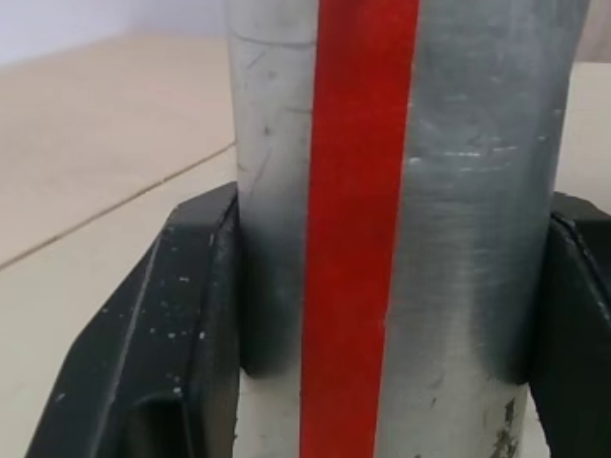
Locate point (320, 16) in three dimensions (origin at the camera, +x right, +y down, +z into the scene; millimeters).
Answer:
(2, -21, 63)

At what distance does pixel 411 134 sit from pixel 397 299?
19mm

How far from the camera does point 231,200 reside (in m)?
0.089

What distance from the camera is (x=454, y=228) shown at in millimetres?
71

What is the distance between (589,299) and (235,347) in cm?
4.3

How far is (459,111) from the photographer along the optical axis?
65mm

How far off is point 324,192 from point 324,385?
0.025m

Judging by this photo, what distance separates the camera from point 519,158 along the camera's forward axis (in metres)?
0.070

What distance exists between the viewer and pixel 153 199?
1.267 feet

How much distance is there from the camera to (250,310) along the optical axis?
9.0cm

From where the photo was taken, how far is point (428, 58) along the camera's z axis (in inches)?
2.48

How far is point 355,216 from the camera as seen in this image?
70 millimetres

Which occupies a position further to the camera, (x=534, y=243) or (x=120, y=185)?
(x=120, y=185)

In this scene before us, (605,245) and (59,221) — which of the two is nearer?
(605,245)

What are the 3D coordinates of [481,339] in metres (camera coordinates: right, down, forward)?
(0.021, 0.013, 0.080)

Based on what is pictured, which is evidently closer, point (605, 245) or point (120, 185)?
point (605, 245)

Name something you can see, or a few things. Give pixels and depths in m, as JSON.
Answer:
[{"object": "silver jar", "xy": [464, 217], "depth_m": 0.071}]

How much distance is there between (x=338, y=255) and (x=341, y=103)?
17 millimetres
